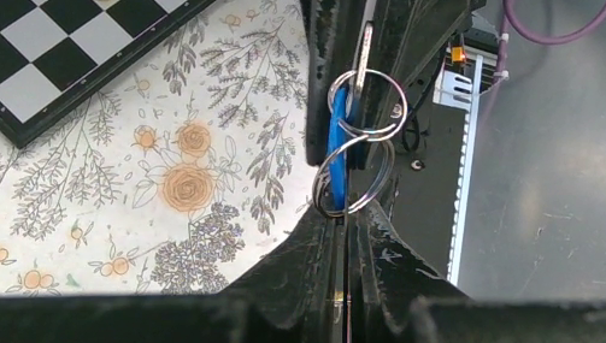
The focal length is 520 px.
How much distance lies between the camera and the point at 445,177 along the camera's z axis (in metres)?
0.468

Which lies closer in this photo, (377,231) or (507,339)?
(507,339)

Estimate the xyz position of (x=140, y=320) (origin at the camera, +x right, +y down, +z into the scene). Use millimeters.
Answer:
(-10, 9, 34)

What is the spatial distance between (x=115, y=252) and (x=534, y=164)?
0.382 metres

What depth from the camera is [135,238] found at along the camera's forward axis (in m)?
0.425

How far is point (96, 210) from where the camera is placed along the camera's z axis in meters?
0.427

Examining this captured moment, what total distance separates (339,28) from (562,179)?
1.442 ft

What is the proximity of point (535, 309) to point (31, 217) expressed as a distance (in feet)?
1.466

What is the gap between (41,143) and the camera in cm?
43.4

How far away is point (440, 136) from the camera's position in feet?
1.567

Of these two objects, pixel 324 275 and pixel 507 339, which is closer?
pixel 507 339

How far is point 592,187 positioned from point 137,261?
1.384ft

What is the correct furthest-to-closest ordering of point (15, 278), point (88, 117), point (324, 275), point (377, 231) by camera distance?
point (88, 117)
point (15, 278)
point (377, 231)
point (324, 275)

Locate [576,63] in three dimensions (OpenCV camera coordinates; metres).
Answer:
(0.294, -0.116, 0.522)

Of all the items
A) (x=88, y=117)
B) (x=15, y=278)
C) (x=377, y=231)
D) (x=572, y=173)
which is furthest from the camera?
(x=572, y=173)

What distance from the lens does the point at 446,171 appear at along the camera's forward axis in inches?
18.48

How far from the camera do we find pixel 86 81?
0.430 m

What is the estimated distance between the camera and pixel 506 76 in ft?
1.649

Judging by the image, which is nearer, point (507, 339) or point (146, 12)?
point (507, 339)

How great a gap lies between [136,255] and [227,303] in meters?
0.410

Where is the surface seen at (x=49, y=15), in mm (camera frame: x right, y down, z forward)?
(-206, -129, 439)

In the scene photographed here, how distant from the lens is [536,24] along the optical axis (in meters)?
0.528

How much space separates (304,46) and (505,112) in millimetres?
209
